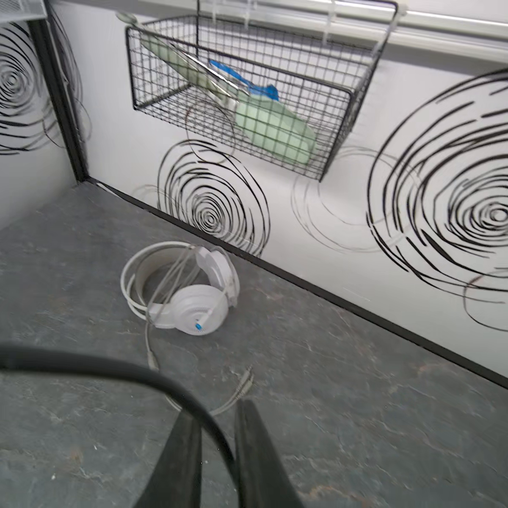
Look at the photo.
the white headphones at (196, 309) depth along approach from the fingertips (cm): 30
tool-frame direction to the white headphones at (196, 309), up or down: down
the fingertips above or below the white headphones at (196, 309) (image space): below
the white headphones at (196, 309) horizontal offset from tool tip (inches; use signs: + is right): -1
